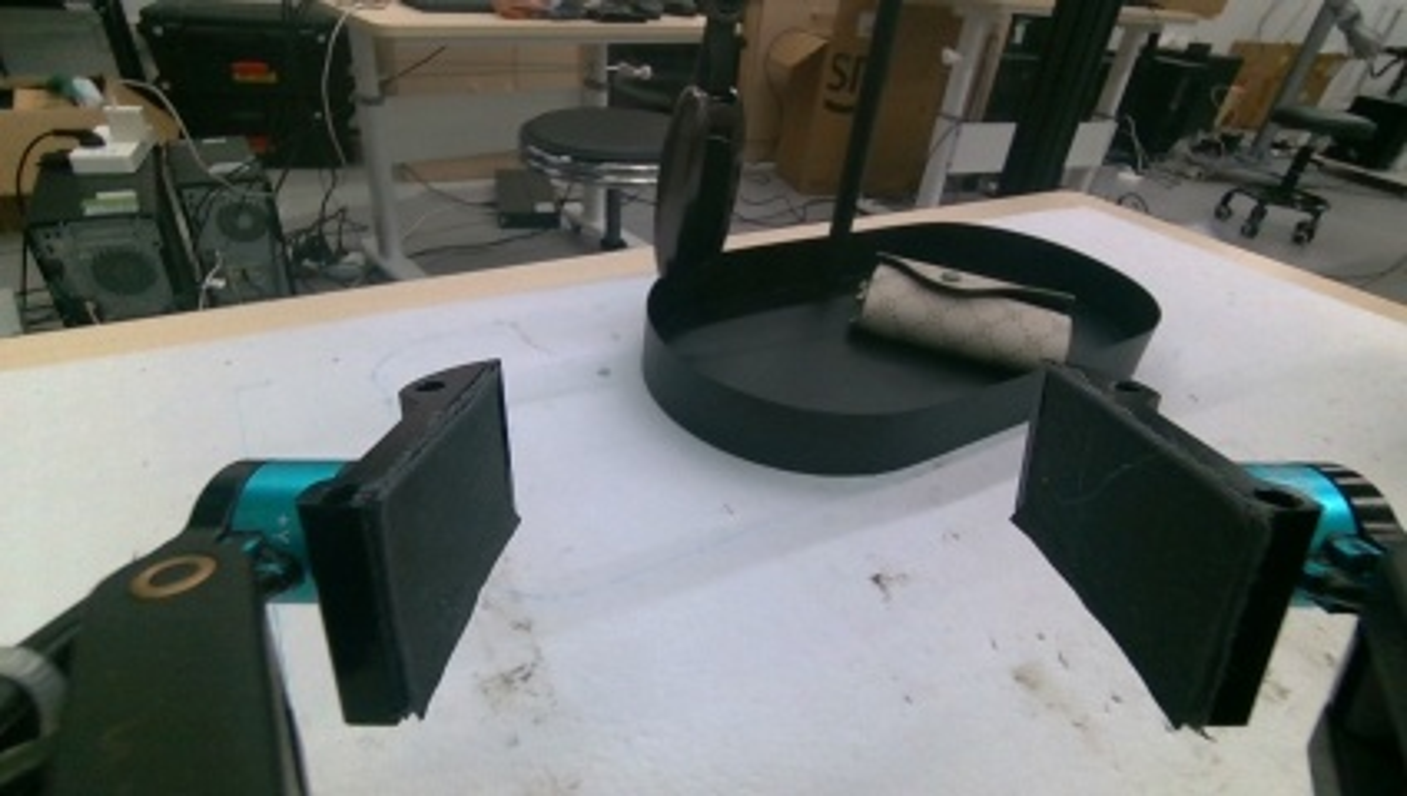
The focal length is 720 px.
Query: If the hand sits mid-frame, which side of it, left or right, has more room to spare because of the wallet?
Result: Left
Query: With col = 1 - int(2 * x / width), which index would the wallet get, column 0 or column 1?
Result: Column 0
